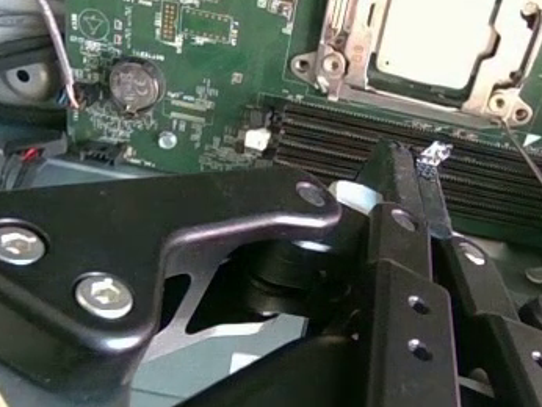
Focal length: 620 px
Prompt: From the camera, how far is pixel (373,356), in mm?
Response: Measured from the camera, pixel (373,356) is 79 mm away.

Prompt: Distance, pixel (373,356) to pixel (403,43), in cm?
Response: distance from pixel (373,356) to pixel (403,43) is roughly 18 cm

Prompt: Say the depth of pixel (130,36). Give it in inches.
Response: The depth of pixel (130,36) is 10 in.

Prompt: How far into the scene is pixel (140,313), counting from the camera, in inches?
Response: In camera coordinates, pixel (140,313) has a depth of 3 in.

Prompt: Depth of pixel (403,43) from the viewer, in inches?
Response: The distance between the lens and pixel (403,43) is 9 in.

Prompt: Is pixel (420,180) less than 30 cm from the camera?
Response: yes

